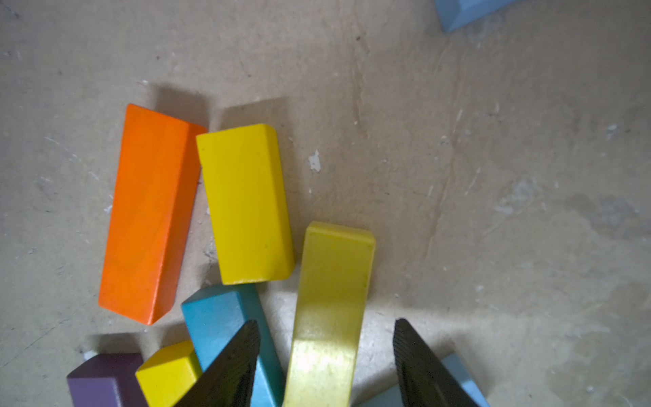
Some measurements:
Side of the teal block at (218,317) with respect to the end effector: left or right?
left
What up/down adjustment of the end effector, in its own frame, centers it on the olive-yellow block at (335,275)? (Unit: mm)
up: 20 mm
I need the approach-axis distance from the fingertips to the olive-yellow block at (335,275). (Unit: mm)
10 mm
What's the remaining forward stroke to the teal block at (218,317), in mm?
6 mm
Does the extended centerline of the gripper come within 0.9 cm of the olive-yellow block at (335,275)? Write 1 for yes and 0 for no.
0
